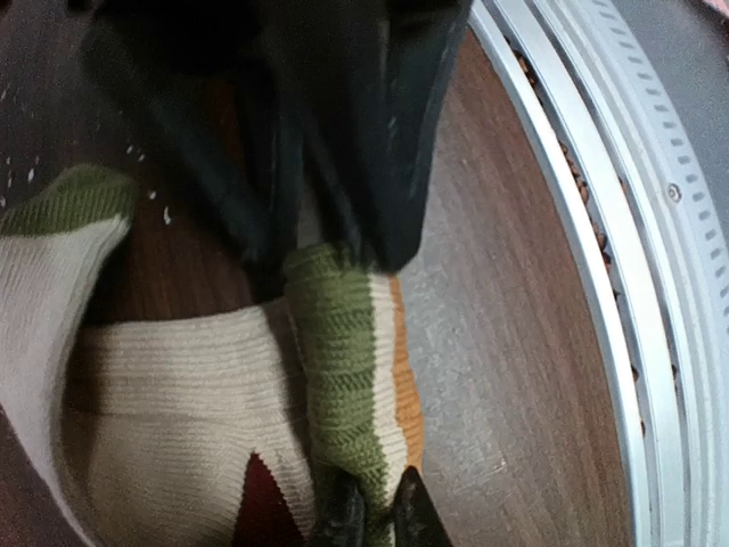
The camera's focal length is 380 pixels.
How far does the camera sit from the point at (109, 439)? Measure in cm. 8.7 cm or so.
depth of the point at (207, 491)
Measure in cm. Around 9.1 cm.
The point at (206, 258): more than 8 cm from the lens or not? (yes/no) yes
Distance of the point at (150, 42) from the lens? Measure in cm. I'd say 6.2 cm.
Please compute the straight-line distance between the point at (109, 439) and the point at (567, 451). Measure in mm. 157 mm
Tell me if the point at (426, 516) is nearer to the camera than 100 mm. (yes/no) yes
